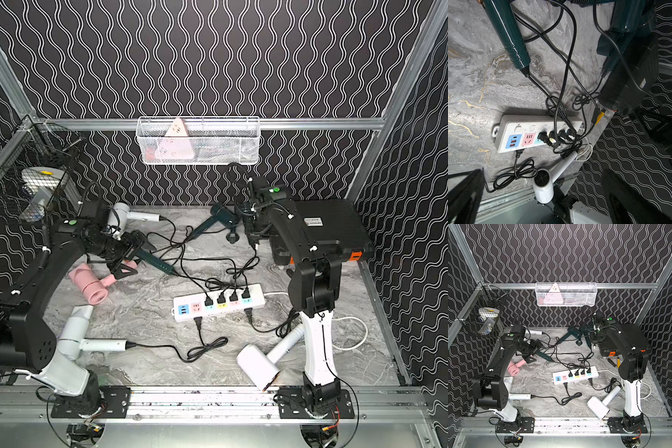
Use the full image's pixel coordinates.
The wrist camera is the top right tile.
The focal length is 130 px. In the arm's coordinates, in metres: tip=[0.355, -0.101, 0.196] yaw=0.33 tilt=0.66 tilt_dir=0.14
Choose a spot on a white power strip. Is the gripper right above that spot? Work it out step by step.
White power strip: at (522, 124)
Going straight down, the gripper lands at: (478, 87)
Error right in the image ~ 0.060 m
Error up in the image ~ -0.090 m
Image right, in the arm's axes = (cos(yaw), sin(yaw)) = (cos(0.33), sin(0.33)) = (0.946, 0.324)
Image up, in the arm's axes = (-sin(yaw), cos(yaw)) = (-0.324, 0.946)
Move = error right * image right + error up * image up = 0.060 * (0.946, 0.324) + (-0.090) * (-0.324, 0.946) = (0.086, -0.066) m
Target = tip + move = (0.355, -0.101) + (0.086, -0.066) = (0.441, -0.167) m
Length of the move = sqrt(0.086**2 + (-0.066)**2) = 0.108 m
Lined up (within 0.02 m)? 0.108 >= 0.02, so no
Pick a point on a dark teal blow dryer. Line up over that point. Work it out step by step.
Dark teal blow dryer: at (510, 38)
Going straight down, the gripper lands at: (478, 87)
Error right in the image ~ 0.054 m
Error up in the image ~ 0.070 m
Image right, in the arm's axes = (cos(yaw), sin(yaw)) = (cos(0.33), sin(0.33)) = (0.946, 0.324)
Image up, in the arm's axes = (-sin(yaw), cos(yaw)) = (-0.324, 0.946)
Move = error right * image right + error up * image up = 0.054 * (0.946, 0.324) + 0.070 * (-0.324, 0.946) = (0.028, 0.084) m
Target = tip + move = (0.355, -0.101) + (0.028, 0.084) = (0.383, -0.017) m
Length of the move = sqrt(0.028**2 + 0.084**2) = 0.089 m
Lined up to begin with (within 0.02 m)? 0.089 >= 0.02, so no
